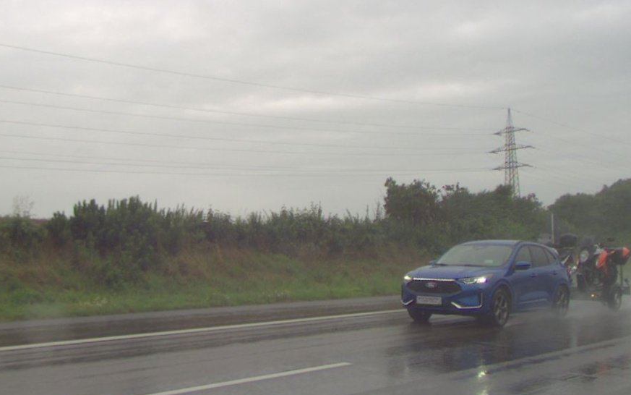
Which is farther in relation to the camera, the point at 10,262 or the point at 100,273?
the point at 100,273

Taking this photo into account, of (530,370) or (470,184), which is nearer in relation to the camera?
(530,370)

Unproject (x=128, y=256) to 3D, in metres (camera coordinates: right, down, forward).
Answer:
(-5.44, 1.65, 20.39)

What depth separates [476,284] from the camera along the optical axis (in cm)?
1396

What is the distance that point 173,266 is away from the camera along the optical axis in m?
21.5

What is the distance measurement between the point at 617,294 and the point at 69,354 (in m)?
14.1

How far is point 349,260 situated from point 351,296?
6.57m

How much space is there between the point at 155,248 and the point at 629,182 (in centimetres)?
4105

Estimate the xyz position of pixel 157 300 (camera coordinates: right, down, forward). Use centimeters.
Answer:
(-384, 242, 1707)

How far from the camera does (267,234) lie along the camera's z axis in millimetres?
27215

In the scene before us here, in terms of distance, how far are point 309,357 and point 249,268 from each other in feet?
50.0

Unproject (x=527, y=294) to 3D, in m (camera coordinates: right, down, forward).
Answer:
(4.01, 1.83, 14.81)

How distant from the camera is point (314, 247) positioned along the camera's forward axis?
89.8 ft

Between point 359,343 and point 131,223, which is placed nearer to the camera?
point 359,343

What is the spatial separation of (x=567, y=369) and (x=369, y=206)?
76.9 feet

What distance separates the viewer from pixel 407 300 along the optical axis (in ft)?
46.7

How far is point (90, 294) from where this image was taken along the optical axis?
1778cm

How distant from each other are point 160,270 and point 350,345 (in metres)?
12.0

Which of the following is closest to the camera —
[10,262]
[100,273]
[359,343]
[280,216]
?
[359,343]

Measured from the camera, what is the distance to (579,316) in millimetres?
16488

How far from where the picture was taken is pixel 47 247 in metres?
19.8

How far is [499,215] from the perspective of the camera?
135 feet

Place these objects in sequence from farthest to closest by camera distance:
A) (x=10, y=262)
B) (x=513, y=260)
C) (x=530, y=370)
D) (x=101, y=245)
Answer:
(x=101, y=245)
(x=10, y=262)
(x=513, y=260)
(x=530, y=370)
